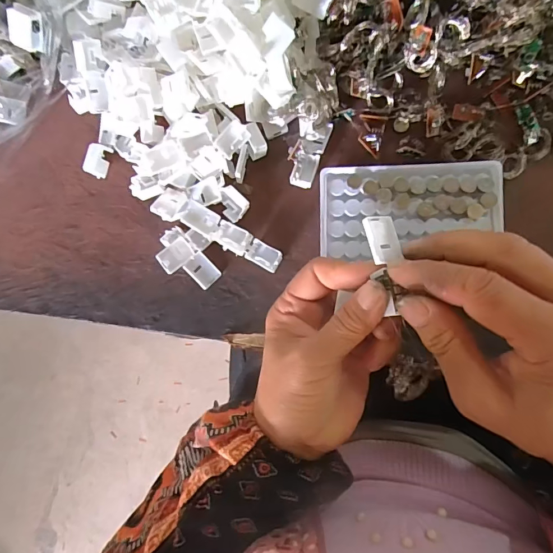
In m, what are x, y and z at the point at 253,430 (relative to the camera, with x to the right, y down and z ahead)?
(-0.014, 0.092, 0.240)

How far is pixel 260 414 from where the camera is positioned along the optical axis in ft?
0.797

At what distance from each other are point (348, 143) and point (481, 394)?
217mm

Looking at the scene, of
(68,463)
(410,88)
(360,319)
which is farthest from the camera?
(68,463)

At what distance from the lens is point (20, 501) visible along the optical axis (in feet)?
3.680

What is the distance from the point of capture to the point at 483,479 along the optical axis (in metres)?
0.288

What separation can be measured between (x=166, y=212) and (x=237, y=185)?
62 millimetres

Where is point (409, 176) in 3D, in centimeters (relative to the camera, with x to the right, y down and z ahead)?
(9.9, -7.4, 30.0)

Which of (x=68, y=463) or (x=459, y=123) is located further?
(x=68, y=463)

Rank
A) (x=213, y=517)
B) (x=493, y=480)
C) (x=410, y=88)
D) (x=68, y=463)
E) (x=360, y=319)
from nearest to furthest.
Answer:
(x=360, y=319), (x=213, y=517), (x=493, y=480), (x=410, y=88), (x=68, y=463)

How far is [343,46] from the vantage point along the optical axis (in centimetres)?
29.3

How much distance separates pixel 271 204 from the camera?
332 millimetres

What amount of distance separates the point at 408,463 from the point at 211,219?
0.821 feet

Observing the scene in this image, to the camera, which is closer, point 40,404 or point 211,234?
point 211,234

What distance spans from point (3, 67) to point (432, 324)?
14.51 inches

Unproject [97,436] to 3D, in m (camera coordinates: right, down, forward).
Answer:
(-0.490, 0.437, 1.103)

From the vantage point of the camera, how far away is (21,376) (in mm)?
1183

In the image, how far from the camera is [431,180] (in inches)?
11.66

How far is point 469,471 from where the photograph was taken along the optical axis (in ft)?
0.984

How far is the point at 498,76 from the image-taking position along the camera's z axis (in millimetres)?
295

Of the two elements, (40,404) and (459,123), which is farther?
(40,404)

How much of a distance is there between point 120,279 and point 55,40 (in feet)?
0.673

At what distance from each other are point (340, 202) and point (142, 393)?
992 millimetres
